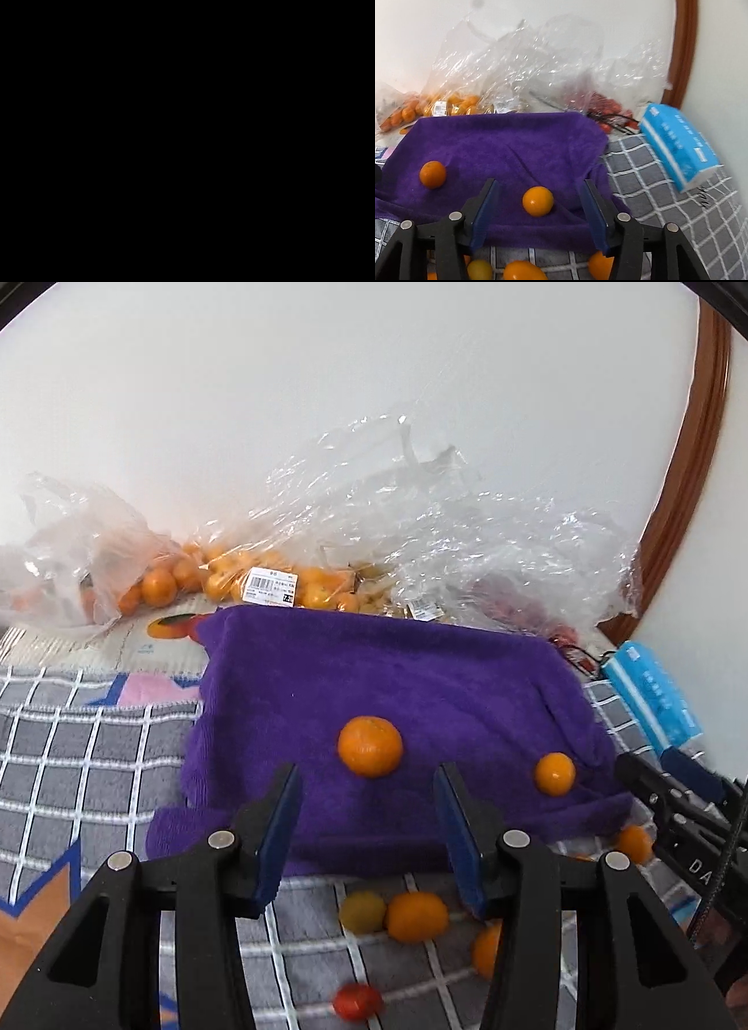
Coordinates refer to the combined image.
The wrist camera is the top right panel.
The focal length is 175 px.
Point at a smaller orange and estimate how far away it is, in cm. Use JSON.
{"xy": [537, 202], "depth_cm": 17.8}
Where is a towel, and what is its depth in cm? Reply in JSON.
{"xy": [502, 143], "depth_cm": 28.6}
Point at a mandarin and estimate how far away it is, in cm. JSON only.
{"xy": [433, 174], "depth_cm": 20.2}
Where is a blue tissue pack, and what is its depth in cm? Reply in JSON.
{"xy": [678, 143], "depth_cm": 19.7}
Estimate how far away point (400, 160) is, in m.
0.23
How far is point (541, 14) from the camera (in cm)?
33.5
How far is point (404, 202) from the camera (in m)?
0.19
